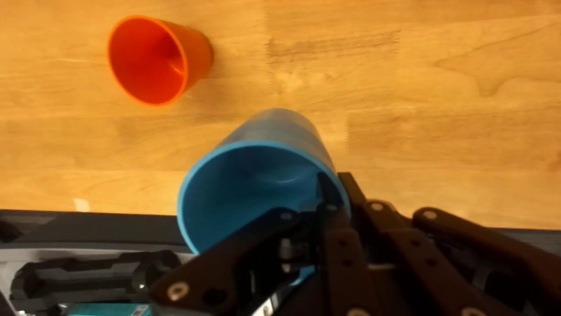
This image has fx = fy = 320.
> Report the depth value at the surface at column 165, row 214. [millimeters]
The surface at column 165, row 214 sits about 470 mm away.
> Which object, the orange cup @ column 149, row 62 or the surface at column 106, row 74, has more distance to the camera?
The surface at column 106, row 74 is the farther one.
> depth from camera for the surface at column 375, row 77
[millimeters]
The camera is 332 mm from the surface at column 375, row 77.
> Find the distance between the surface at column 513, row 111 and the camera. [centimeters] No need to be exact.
Depth: 32 cm.
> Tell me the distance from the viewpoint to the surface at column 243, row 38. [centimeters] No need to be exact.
Maybe 34 cm.
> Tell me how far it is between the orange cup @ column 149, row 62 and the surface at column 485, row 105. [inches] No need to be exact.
14 in
